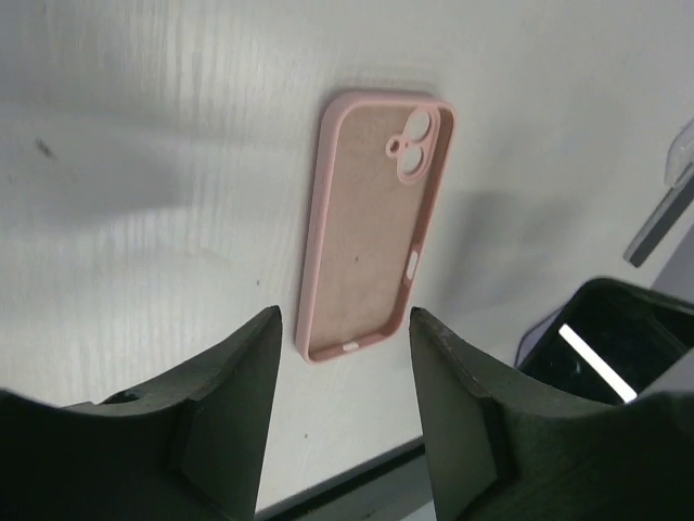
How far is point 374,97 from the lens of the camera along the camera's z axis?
7.35 inches

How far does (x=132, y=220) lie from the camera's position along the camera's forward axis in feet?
0.518

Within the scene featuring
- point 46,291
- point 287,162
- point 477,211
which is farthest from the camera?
point 477,211

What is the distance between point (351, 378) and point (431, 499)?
1.192 ft

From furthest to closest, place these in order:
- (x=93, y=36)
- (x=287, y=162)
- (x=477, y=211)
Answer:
(x=477, y=211) → (x=287, y=162) → (x=93, y=36)

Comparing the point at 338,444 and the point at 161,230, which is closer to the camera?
the point at 161,230

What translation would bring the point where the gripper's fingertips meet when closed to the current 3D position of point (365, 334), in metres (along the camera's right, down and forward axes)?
(0.012, 0.027, 0.131)

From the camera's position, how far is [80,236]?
0.150 meters

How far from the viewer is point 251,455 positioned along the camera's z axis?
4.00 inches

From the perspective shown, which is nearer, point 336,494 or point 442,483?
point 442,483

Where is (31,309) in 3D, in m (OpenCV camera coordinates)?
(-0.116, 0.015, 0.153)

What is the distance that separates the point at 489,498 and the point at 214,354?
0.065 meters

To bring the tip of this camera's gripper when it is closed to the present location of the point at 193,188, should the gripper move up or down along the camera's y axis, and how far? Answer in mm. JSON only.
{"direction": "up", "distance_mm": 48}

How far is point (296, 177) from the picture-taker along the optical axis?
0.621ft

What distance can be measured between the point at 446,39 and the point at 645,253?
49.7 cm

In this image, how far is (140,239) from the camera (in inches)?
6.42

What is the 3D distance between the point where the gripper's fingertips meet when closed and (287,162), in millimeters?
75

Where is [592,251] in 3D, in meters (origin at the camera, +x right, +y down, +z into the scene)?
(0.260, -0.017, 0.451)

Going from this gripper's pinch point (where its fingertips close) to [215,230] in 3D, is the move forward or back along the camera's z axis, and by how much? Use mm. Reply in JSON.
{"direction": "forward", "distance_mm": 30}

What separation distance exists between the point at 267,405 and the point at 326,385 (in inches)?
6.83

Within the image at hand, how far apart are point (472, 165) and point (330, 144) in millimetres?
110

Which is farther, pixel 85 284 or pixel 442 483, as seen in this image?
pixel 85 284

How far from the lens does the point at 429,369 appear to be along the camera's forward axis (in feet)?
0.355

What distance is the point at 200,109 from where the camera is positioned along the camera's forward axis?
15.1cm

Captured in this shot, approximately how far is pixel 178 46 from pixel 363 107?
0.267ft

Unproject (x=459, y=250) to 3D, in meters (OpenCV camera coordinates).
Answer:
(0.077, -0.012, 0.298)

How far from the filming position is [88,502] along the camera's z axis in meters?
0.045
